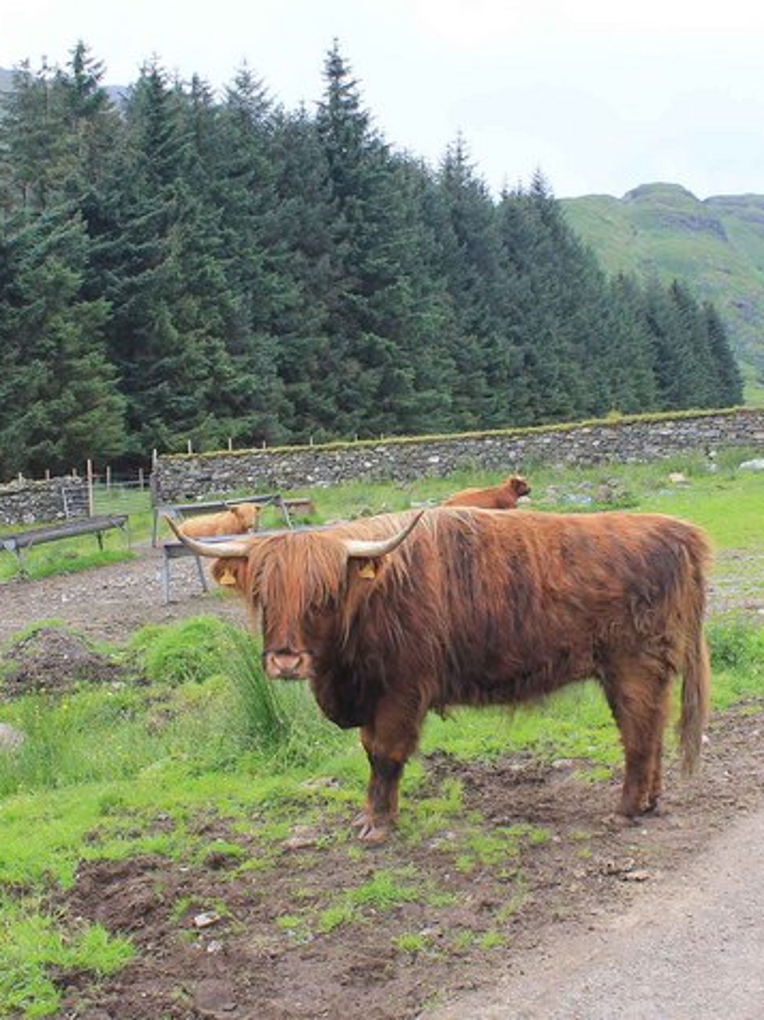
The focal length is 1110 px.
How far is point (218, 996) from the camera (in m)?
4.41
